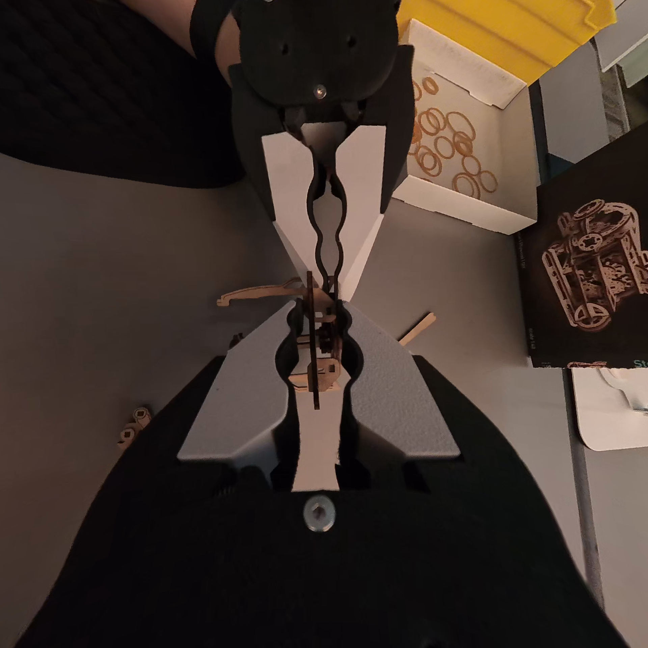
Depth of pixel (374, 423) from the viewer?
~2.8 inches
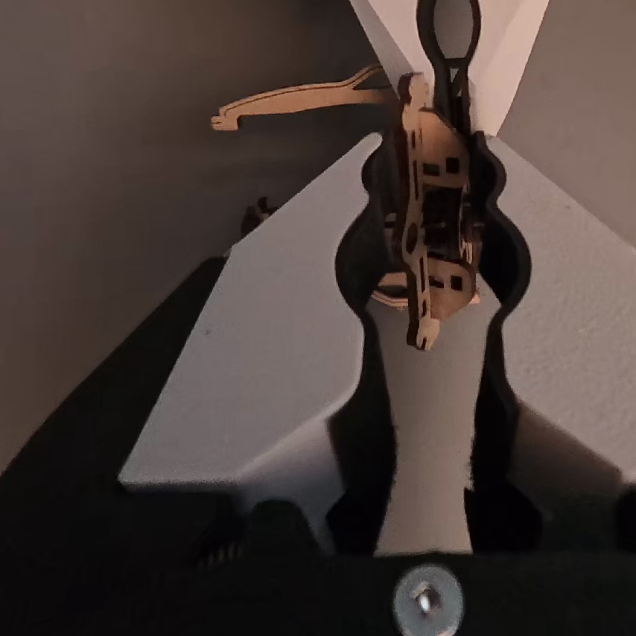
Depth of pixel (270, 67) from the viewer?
~8.3 inches
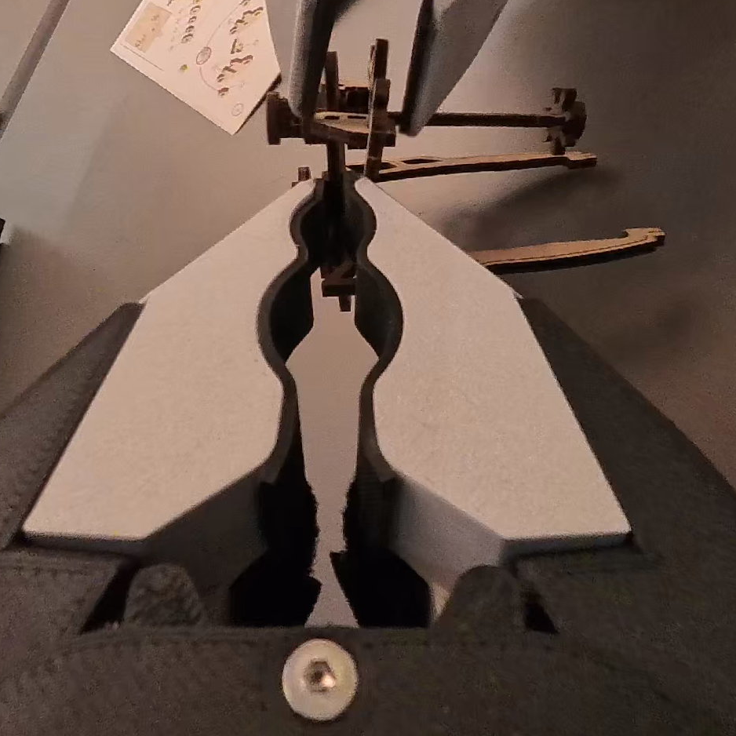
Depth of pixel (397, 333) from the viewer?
~3.6 inches
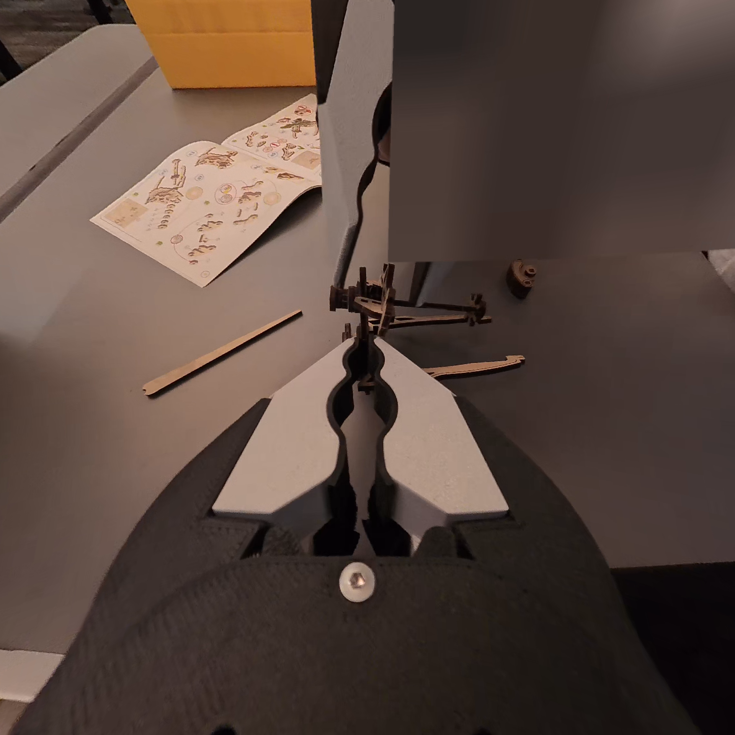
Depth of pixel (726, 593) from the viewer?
~4.8 inches
